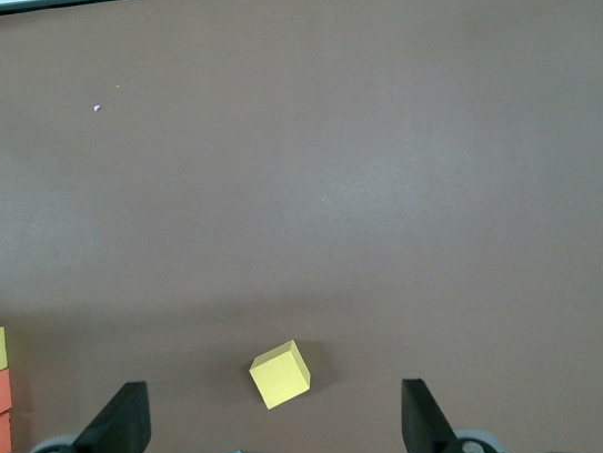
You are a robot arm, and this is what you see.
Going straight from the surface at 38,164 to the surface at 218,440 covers 0.50 m.
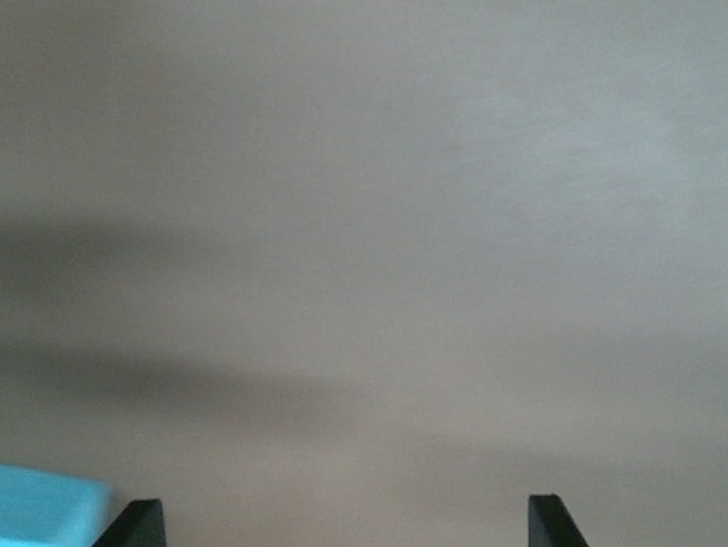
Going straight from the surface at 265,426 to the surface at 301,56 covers 0.19 m.
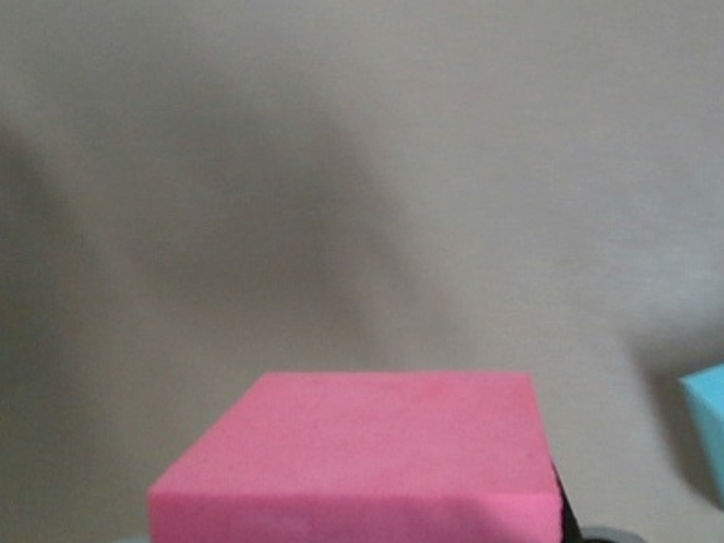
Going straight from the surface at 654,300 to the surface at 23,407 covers 0.27 m.
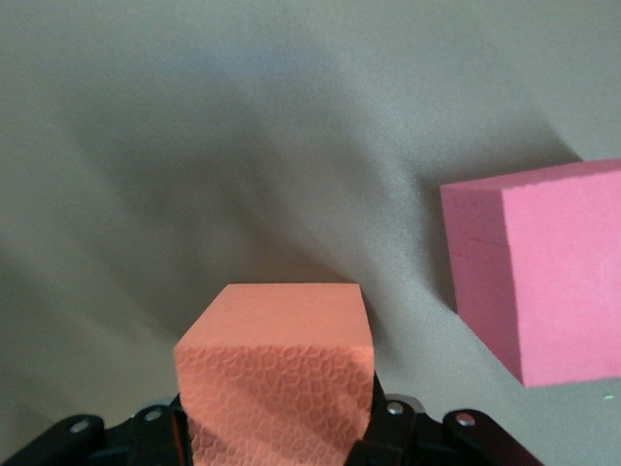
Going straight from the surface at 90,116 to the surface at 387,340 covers 0.16 m.
